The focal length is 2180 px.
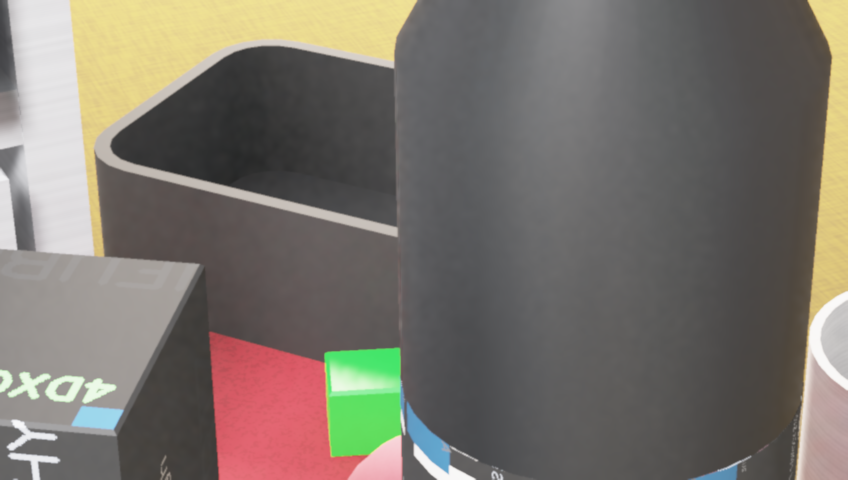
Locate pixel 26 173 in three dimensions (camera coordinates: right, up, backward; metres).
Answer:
(-0.106, 0.018, -0.580)

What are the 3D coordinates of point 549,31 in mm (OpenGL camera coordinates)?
(23, 39, -404)

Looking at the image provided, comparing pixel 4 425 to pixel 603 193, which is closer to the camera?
pixel 4 425

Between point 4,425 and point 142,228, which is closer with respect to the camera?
point 4,425

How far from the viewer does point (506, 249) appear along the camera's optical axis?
42.0cm

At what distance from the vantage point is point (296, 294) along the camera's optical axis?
0.762m

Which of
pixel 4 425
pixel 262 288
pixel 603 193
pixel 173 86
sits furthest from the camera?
pixel 173 86

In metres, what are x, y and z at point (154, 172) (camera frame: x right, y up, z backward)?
(-0.095, 0.024, -0.772)

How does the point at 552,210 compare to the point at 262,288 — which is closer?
the point at 552,210

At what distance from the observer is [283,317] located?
2.524 ft

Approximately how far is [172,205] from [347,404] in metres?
0.111

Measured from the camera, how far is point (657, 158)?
40.4cm

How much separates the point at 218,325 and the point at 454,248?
0.367 metres

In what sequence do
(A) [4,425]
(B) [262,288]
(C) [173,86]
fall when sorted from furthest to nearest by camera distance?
(C) [173,86] > (B) [262,288] > (A) [4,425]

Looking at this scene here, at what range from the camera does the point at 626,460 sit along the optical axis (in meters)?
0.436

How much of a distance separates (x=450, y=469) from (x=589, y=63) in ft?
0.328

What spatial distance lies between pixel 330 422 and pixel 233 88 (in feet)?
0.664

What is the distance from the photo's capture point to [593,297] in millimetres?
418

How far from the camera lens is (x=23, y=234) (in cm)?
60.0

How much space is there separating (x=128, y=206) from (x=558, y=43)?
0.399 meters

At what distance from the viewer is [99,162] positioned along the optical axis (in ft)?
2.569

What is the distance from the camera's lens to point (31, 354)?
0.401 metres

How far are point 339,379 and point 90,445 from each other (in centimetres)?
33.3
